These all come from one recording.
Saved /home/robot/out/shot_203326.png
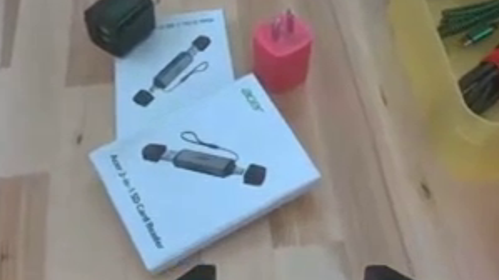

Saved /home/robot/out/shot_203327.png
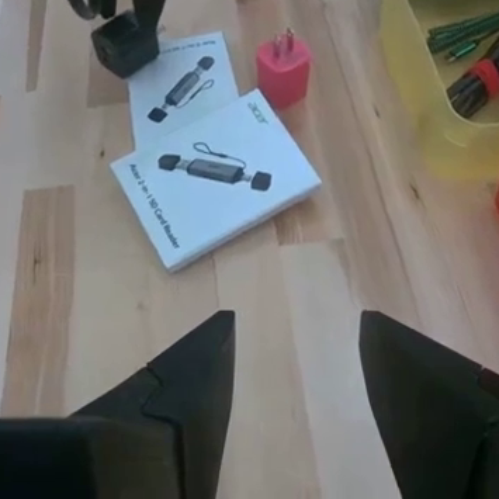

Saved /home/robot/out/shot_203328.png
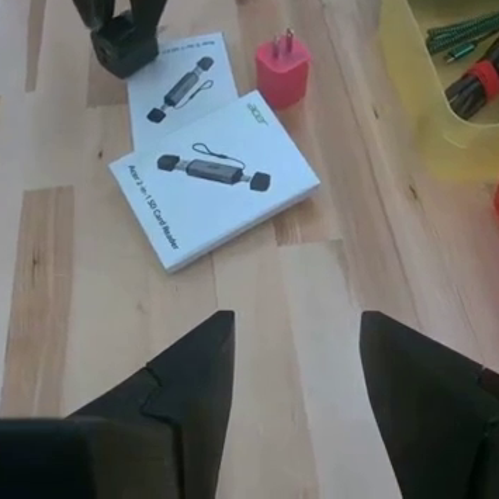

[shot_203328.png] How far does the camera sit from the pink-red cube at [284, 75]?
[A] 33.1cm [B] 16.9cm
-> A
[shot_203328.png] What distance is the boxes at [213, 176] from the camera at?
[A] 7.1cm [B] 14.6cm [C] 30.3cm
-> C
